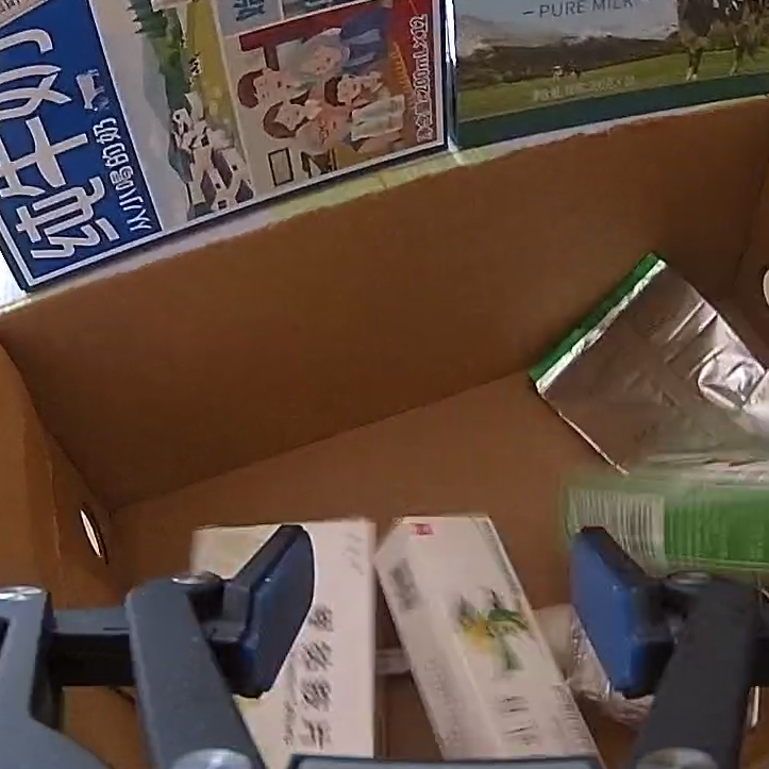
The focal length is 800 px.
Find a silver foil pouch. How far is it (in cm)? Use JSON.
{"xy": [674, 377], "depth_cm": 31.1}
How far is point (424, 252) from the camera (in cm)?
29.3
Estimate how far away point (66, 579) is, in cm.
22.0
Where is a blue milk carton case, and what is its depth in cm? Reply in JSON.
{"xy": [185, 57], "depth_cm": 36.1}
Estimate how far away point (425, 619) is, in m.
0.24
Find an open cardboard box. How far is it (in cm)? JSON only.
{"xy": [355, 281], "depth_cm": 28.8}
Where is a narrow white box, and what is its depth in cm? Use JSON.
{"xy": [478, 648], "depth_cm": 22.6}
